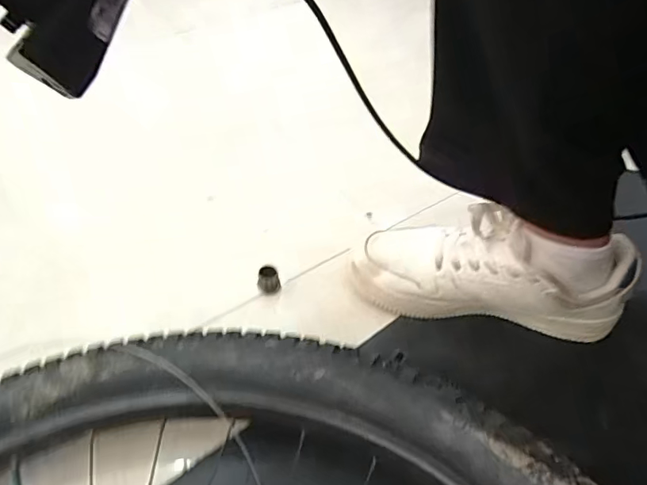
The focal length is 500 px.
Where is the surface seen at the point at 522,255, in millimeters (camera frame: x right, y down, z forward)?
(180, 12, 456)

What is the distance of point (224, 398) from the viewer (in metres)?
0.402

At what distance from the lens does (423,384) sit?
0.380 m

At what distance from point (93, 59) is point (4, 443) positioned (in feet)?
1.071

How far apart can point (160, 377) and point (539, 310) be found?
35.2cm

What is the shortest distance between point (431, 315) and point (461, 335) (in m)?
0.039

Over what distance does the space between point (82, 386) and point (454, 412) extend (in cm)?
29.3

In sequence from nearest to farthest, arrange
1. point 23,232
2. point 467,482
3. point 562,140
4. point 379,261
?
point 467,482, point 562,140, point 379,261, point 23,232

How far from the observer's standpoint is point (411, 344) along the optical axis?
0.502m

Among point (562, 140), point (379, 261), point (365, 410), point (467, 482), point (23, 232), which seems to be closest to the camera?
point (467, 482)

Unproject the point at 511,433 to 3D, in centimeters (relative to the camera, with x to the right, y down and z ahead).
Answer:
(13.0, 13.2, 34.7)

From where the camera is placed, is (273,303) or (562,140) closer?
(562,140)

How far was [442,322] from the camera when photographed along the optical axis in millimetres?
530

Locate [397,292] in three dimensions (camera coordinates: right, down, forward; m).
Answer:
(0.077, 0.052, 0.524)

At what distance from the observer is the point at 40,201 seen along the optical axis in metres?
0.740

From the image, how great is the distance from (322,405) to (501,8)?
12.63 inches

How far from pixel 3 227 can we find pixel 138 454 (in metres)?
0.453

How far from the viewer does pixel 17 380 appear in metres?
0.414

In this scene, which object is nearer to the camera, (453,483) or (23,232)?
(453,483)

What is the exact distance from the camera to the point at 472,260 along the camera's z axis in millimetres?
488

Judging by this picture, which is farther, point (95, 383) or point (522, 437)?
point (95, 383)

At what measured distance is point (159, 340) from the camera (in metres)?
0.428

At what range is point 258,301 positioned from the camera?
548 mm
